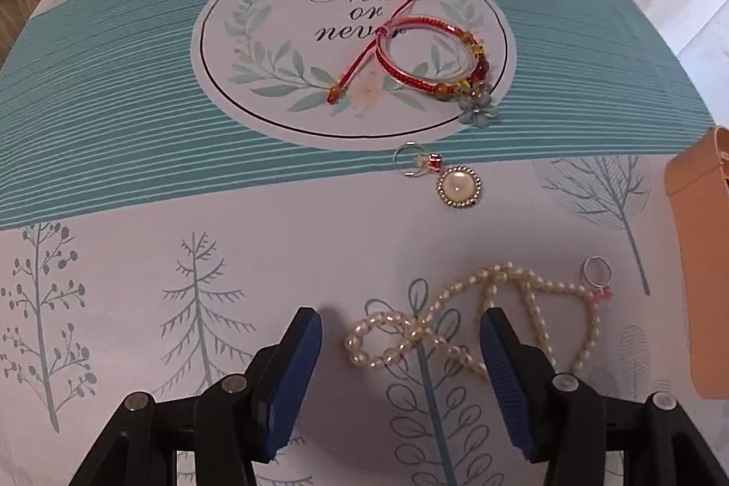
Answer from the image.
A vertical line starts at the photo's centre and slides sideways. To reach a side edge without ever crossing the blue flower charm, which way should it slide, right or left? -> Left.
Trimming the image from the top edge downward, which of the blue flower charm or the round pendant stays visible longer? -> The round pendant.
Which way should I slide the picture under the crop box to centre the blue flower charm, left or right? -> Left.
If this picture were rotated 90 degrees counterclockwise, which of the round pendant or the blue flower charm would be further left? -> The blue flower charm.
